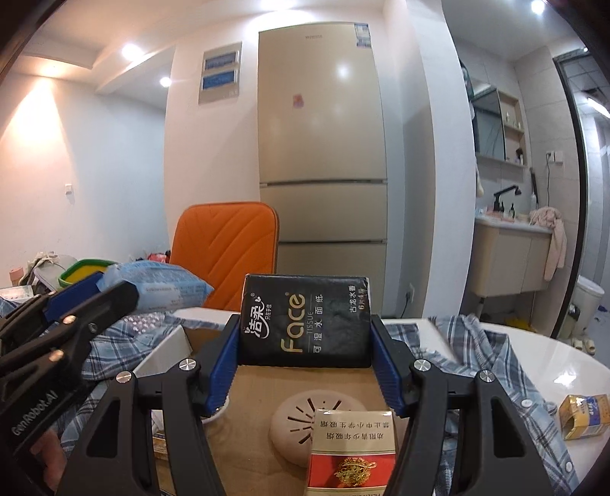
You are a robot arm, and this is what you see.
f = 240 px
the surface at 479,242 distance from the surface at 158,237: 353.8 centimetres
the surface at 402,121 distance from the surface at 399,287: 111.1 centimetres
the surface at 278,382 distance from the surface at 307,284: 15.6 centimetres
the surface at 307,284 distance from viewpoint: 11.5 centimetres
